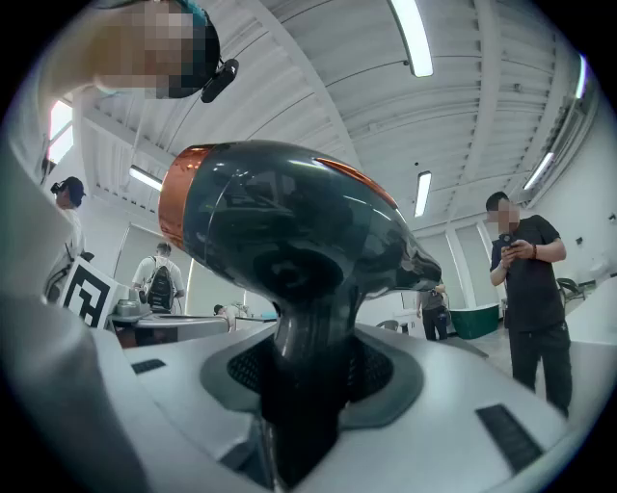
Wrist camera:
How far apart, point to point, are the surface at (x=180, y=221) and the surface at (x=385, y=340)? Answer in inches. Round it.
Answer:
It's about 5 in.
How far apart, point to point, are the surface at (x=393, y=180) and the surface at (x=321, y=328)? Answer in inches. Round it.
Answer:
It's about 103 in.
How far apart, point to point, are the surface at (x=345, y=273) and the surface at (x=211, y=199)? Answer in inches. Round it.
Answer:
It's about 3 in.
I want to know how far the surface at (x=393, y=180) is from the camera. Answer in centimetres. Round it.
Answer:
Roughly 203 cm.
